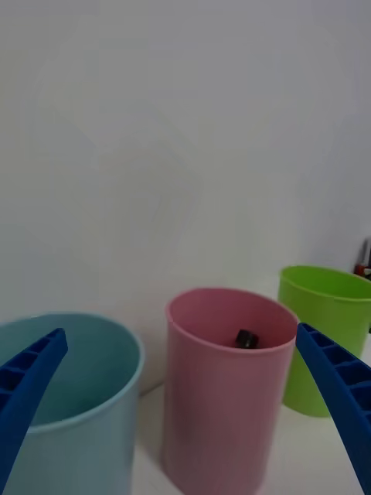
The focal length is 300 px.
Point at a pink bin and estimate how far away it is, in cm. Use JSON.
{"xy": [223, 402], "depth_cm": 32.4}
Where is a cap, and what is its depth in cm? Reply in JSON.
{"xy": [246, 338], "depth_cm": 44.2}
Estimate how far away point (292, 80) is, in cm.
63.1
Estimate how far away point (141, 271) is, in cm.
45.8
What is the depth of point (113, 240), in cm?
40.8
